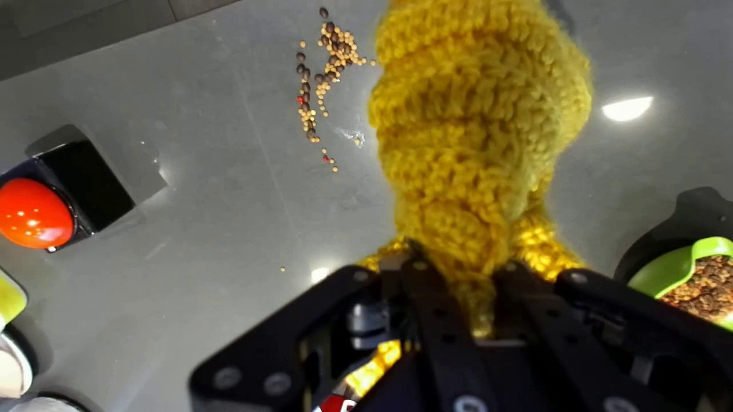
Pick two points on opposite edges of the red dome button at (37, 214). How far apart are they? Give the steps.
Real size ≈ 7.7 cm
Endpoints: (37, 181), (37, 248)
Size in the image = 248 - 181 = 67 px
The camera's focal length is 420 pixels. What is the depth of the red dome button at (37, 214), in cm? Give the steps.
Depth = focal length * real size / size in the image = 420 * 7.7 / 67 = 48.3 cm
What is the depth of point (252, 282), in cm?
59.9
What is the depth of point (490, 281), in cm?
12.6
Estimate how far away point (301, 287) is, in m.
0.587
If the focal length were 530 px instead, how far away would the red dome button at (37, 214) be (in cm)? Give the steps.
Depth = focal length * real size / size in the image = 530 * 7.7 / 67 = 60.9 cm
